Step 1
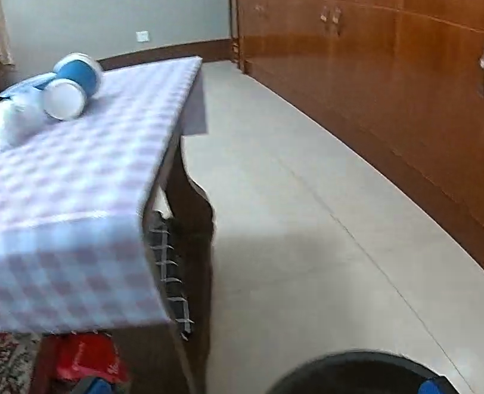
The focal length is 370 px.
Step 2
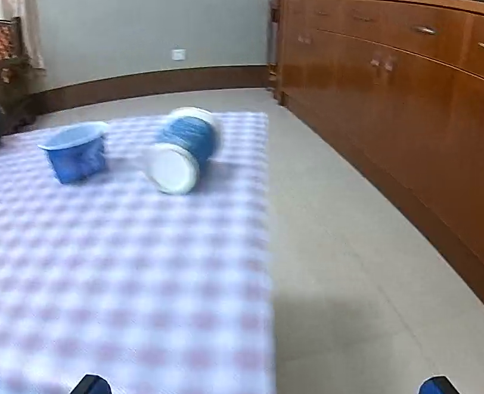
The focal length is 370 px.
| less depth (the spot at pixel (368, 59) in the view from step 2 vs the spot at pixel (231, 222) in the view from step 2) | The spot at pixel (231, 222) in the view from step 2 |
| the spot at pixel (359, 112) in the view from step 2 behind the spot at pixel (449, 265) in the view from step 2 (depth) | 460 millimeters |
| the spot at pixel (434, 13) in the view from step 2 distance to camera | 890 millimeters |
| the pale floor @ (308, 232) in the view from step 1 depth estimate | 926 millimeters |
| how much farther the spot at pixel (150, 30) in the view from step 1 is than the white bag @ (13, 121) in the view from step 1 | 2189 millimeters |
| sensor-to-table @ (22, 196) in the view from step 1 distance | 257 millimeters |
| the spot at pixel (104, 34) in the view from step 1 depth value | 2463 millimeters |
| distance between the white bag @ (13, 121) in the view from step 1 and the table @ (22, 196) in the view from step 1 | 168 millimeters |
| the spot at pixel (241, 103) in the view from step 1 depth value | 1847 millimeters |
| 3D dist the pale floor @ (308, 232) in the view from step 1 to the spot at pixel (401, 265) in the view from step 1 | 253 millimeters |
